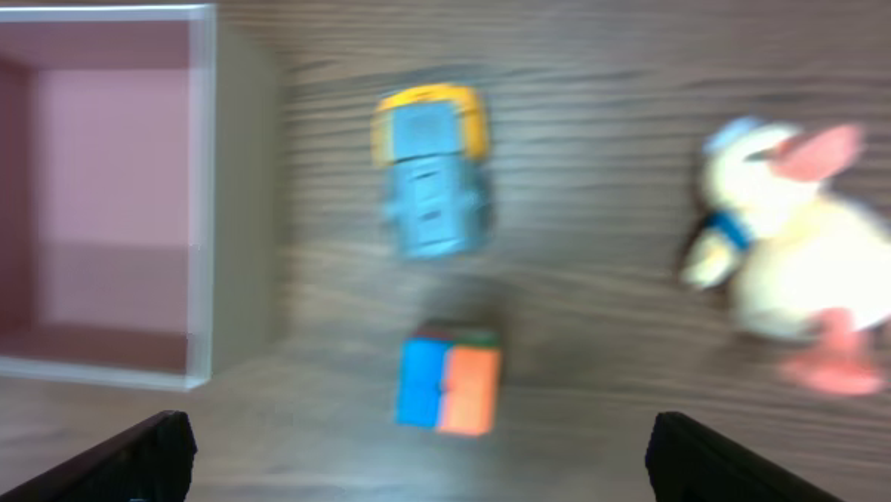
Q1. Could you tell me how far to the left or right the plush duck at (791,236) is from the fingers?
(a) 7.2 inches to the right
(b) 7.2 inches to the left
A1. a

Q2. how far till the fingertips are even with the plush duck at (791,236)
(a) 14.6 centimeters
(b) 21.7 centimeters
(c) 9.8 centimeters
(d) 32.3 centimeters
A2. a

